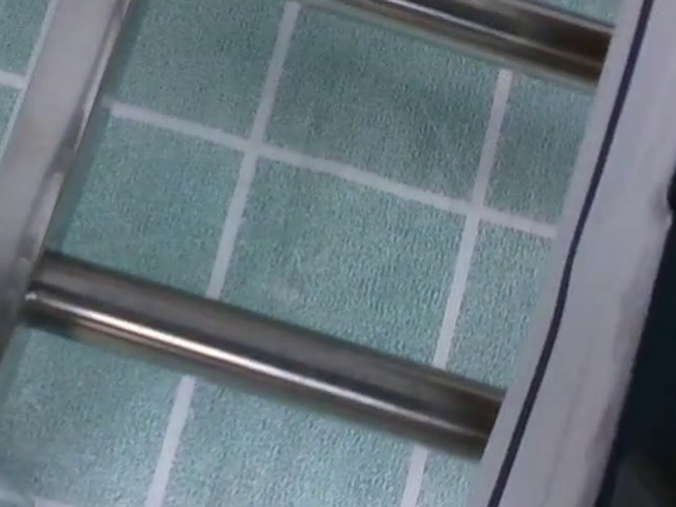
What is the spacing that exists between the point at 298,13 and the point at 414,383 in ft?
0.383

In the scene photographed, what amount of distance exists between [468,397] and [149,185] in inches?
3.97

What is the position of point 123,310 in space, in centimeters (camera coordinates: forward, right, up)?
(17.3, -3.0, -0.8)

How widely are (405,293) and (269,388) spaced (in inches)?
3.36

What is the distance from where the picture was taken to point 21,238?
173mm

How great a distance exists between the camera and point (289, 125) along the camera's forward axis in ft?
0.858

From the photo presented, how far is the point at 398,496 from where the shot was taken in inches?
9.72

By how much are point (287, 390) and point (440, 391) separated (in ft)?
0.069

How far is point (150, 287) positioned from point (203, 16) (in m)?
0.104

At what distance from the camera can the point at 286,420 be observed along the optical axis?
0.246 metres

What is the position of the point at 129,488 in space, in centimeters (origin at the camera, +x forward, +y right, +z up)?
(23.8, -4.0, -4.5)

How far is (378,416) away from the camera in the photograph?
0.576ft

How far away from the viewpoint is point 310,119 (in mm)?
262

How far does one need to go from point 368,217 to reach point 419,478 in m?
0.053

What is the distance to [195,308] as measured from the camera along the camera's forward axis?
17.5 cm

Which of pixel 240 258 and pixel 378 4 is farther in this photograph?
pixel 240 258

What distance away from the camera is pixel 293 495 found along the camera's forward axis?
0.243 meters

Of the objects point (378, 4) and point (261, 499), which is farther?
point (261, 499)

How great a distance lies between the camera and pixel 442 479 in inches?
9.81

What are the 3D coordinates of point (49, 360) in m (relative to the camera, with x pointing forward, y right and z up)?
(0.241, -0.056, -0.021)
